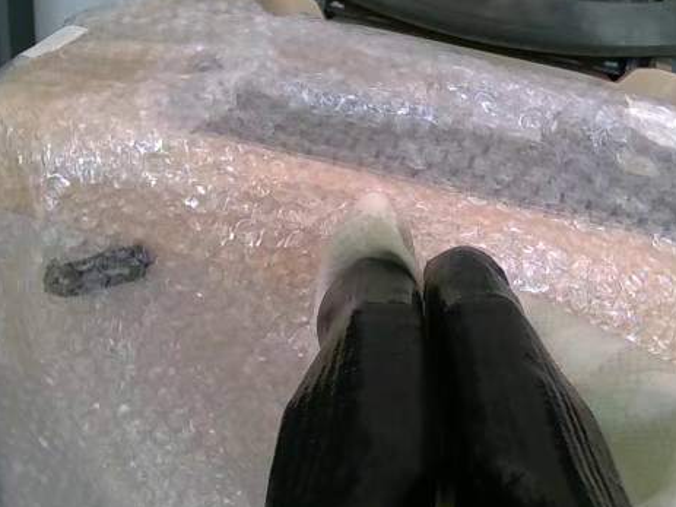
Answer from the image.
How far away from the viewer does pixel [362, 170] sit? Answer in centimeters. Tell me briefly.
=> The distance from the camera to pixel [362, 170] is 27.6 cm.
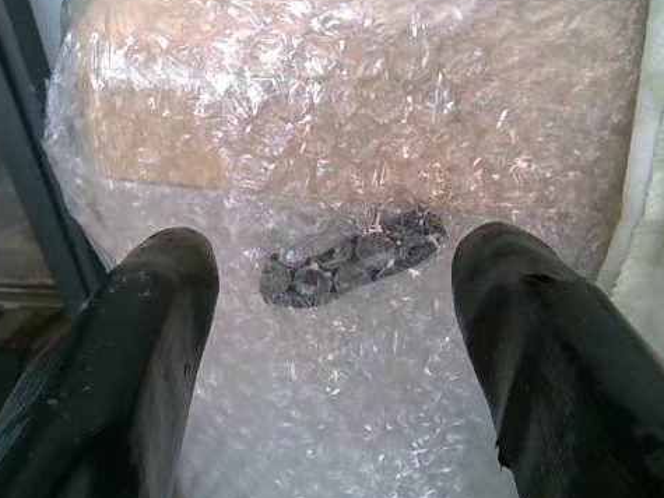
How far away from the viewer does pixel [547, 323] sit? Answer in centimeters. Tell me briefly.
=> The distance from the camera to pixel [547, 323] is 7.3 cm.
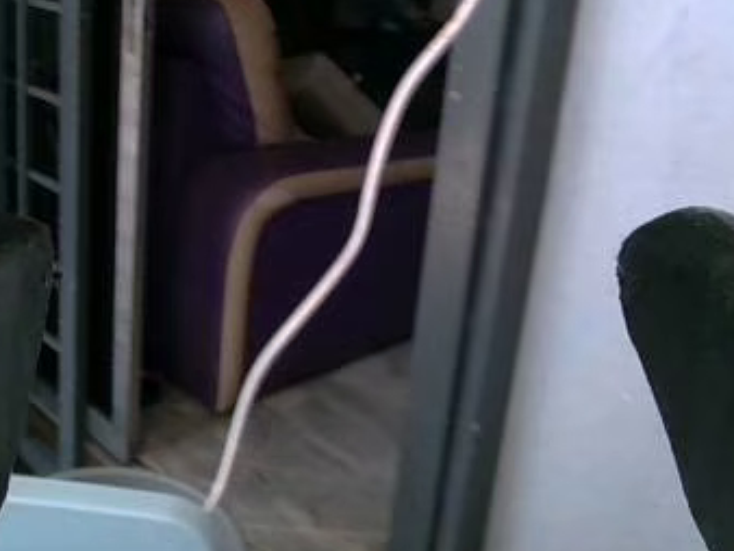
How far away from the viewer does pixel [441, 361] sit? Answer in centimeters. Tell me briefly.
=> The distance from the camera to pixel [441, 361] is 85.5 cm.
